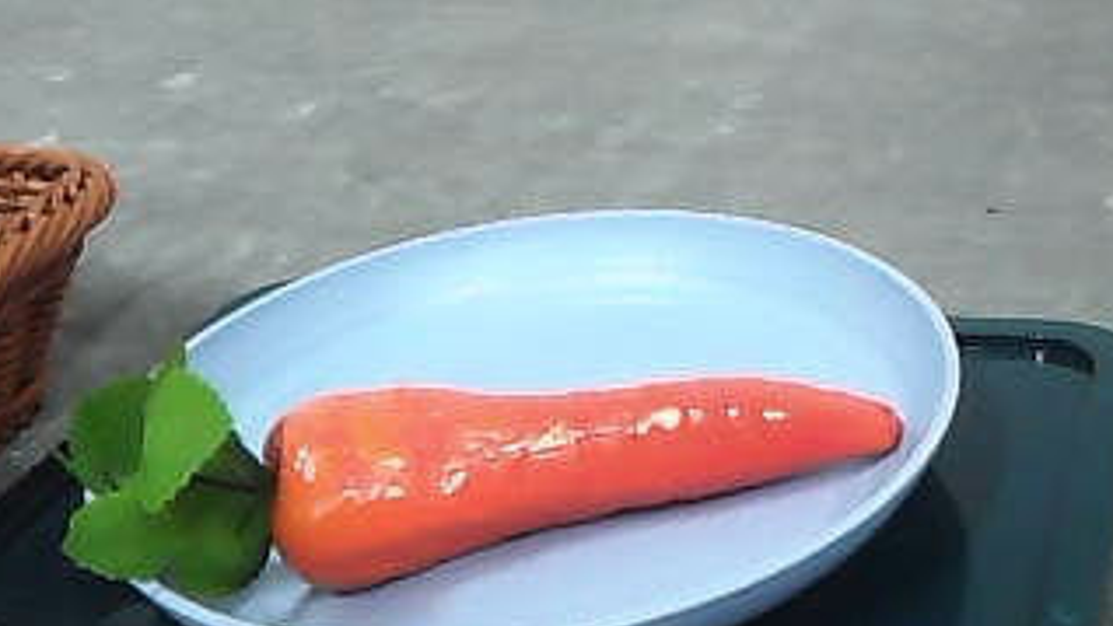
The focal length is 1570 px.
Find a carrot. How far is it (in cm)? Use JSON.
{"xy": [400, 480], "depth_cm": 32.8}
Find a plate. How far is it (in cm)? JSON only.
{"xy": [603, 295], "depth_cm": 43.6}
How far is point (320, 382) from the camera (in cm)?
40.9
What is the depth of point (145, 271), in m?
0.514
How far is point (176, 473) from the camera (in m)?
0.307
